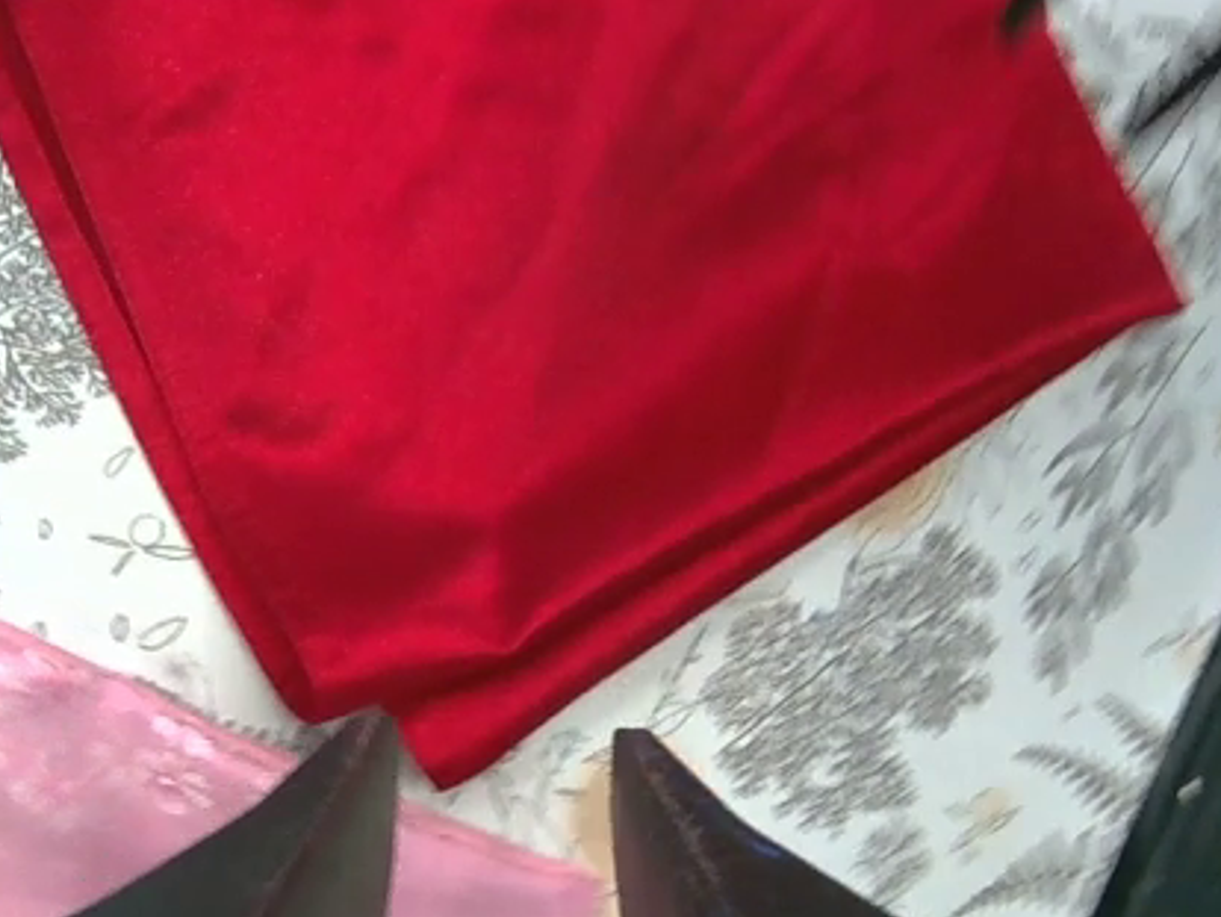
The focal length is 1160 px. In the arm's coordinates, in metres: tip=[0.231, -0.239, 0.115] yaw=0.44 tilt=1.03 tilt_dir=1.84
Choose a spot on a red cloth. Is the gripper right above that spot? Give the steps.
Red cloth: at (529, 252)
Where the gripper would land: (377, 753)
Gap right in the picture ~ 0.030 m
Gap up in the picture ~ 0.110 m
Picture right, in the arm's axes = (cos(yaw), sin(yaw)) = (cos(0.44), sin(0.44)) = (0.905, 0.426)
Picture up, in the arm's axes = (-sin(yaw), cos(yaw)) = (-0.426, 0.905)
Move = gap right * picture right + gap up * picture up = 0.030 * (0.905, 0.426) + 0.110 * (-0.426, 0.905) = (-0.020, 0.112) m
Goal = tip + move = (0.231, -0.239) + (-0.020, 0.112) = (0.211, -0.127) m
Length of the move = sqrt((-0.020)**2 + 0.112**2) = 0.114 m
Lined up (within 0.02 m)? 0.114 >= 0.02, so no
